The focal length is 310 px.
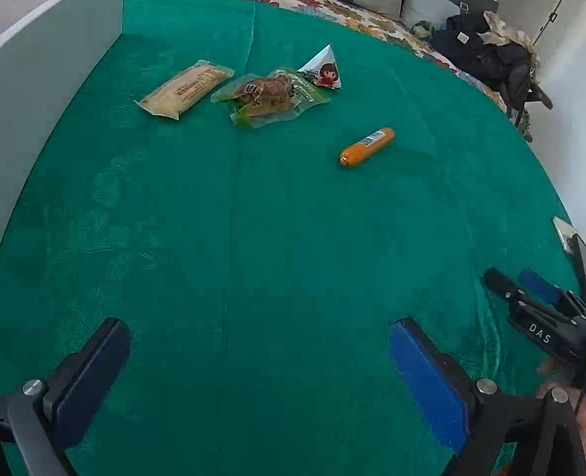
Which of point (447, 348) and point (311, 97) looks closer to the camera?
point (447, 348)

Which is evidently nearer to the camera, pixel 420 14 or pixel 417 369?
pixel 417 369

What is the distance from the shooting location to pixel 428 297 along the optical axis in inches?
8.49

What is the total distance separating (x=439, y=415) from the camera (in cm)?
6.9

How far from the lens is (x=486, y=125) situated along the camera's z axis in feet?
1.559

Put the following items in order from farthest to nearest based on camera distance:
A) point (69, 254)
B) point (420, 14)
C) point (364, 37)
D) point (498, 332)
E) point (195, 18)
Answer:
point (420, 14), point (364, 37), point (195, 18), point (498, 332), point (69, 254)

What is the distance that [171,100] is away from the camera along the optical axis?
214 millimetres

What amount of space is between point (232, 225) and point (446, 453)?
221 millimetres

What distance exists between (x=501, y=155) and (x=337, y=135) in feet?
1.182

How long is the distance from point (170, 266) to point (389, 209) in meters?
0.177

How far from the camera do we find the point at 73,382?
0.200 feet

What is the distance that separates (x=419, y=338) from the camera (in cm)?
9.6

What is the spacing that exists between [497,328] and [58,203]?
0.363 meters

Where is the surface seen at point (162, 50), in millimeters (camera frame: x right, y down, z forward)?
(-142, -214, 276)

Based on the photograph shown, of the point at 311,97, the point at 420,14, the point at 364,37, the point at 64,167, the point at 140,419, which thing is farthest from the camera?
the point at 420,14

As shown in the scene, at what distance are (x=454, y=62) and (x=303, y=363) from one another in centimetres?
126.8

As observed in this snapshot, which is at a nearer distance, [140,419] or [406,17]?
[140,419]

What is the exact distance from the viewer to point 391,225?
0.239 meters

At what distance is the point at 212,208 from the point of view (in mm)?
193

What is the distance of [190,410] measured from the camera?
130 millimetres

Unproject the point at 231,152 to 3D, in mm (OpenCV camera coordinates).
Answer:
(-46, -65, 224)

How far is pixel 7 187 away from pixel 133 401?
156 millimetres

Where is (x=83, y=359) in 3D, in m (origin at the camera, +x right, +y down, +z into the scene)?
(-0.062, 0.038, 0.071)
